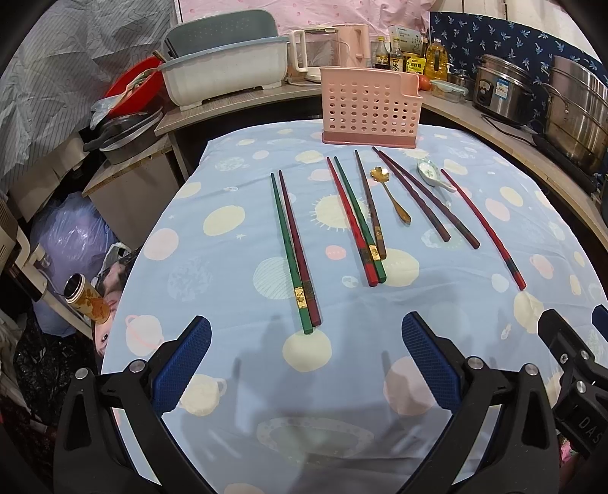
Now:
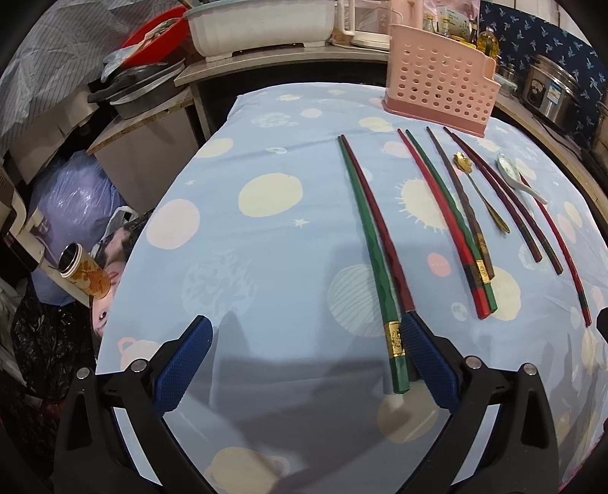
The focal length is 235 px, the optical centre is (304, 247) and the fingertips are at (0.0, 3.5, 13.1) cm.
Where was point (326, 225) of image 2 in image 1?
[257, 235]
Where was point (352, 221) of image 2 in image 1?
[275, 231]
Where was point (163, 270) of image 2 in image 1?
[155, 275]
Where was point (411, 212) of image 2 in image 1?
[320, 220]
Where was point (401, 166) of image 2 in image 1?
[321, 187]
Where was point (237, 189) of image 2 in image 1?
[203, 218]
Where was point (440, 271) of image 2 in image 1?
[335, 256]
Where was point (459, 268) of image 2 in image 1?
[355, 253]
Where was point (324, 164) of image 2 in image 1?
[262, 195]
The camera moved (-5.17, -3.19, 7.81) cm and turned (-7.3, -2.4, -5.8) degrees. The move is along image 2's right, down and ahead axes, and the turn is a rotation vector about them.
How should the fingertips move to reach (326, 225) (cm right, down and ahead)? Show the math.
Same point in image 1: (257, 235)
Lens distortion: small
With the camera's turn undone = (257, 235) rotated by (7.3, 2.4, 5.8) degrees = (269, 201)
Disparity in x = 269 − 326 = -57 px
Pixels from centre = 269 − 304 = -35 px
Depth = (focal length × move right − pixels from centre × move ahead) / disparity = (235 × (-5.17) − (-35) × 7.81) / (-57) = (-1214.95 − (-273.35)) / (-57) = -941.6 / (-57) = 16.5 cm
Right of the camera = (x − centre x) × depth / focal length = (326 − 304) × 16.5 / 235 = 1.5 cm
Down from the camera = (y − centre y) × depth / focal length = (225 − 247) × 16.5 / 235 = -1.5 cm
From the fingertips = (right, down, depth) − fingertips = (1.5, -1.5, 16.5) − (0.0, 3.5, 13.1) = (1.5, -5.0, 3.4) cm
Between the fingers? no
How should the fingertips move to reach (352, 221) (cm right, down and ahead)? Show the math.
Same point in image 1: (275, 231)
Lens distortion: small
With the camera's turn undone = (275, 231) rotated by (7.3, 2.4, 5.8) degrees = (288, 198)
Disparity in x = 288 − 352 = -64 px
Pixels from centre = 288 − 304 = -16 px
Depth = (focal length × move right − pixels from centre × move ahead) / disparity = (235 × (-5.17) − (-16) × 7.81) / (-64) = (-1214.95 − (-124.96)) / (-64) = -1089.99 / (-64) = 17.0 cm
Right of the camera = (x − centre x) × depth / focal length = (352 − 304) × 17.0 / 235 = 3.5 cm
Down from the camera = (y − centre y) × depth / focal length = (221 − 247) × 17.0 / 235 = -1.9 cm
From the fingertips = (right, down, depth) − fingertips = (3.5, -1.9, 17.0) − (0.0, 3.5, 13.1) = (3.5, -5.4, 3.9) cm
Between the fingers? no
